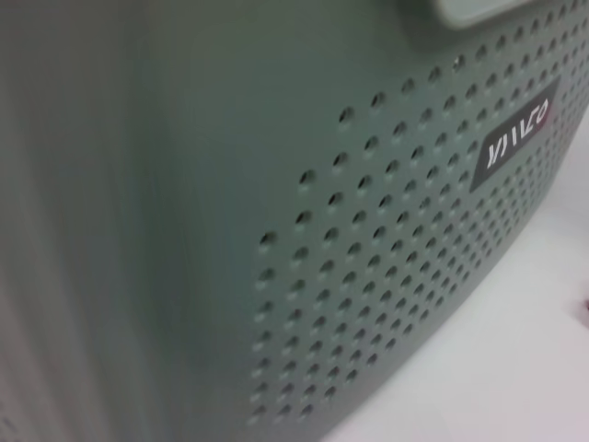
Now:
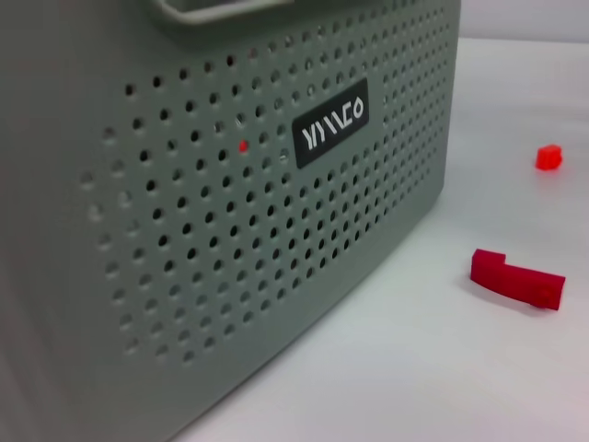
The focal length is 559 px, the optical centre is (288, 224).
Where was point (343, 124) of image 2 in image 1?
[524, 133]
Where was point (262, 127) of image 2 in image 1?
[457, 147]
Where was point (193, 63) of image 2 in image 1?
[422, 71]
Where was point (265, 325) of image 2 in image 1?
[382, 363]
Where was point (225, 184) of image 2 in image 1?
[395, 217]
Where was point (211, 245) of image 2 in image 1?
[364, 291]
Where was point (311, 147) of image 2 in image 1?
[489, 165]
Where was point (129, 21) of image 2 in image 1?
[377, 18]
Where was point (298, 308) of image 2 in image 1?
[415, 339]
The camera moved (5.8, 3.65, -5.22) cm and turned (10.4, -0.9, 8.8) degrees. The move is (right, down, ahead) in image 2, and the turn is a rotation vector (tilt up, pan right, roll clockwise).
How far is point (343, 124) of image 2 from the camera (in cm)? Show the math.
Same point in image 1: (524, 133)
Lens distortion: small
Corrected for the turn = (524, 133) rotated by (-10.4, 0.9, -8.8) degrees = (521, 199)
Parallax in x = 521 − 343 = 178 px
Pixels from centre = 521 − 288 = 233 px
Depth = (focal length × move right − pixels from centre × move ahead) / parallax = (559 × 5.8 − 233 × (-5.22)) / 178 = (3242.2 − (-1216.26)) / 178 = 4458.46 / 178 = 25.0 cm
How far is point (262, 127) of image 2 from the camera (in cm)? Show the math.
Same point in image 1: (457, 147)
Lens distortion: small
Corrected for the turn = (457, 147) rotated by (-10.4, 0.9, -8.8) degrees = (458, 223)
Parallax in x = 458 − 262 = 196 px
Pixels from centre = 458 − 288 = 170 px
Depth = (focal length × move right − pixels from centre × move ahead) / parallax = (559 × 5.8 − 170 × (-5.22)) / 196 = (3242.2 − (-887.4)) / 196 = 4129.6 / 196 = 21.1 cm
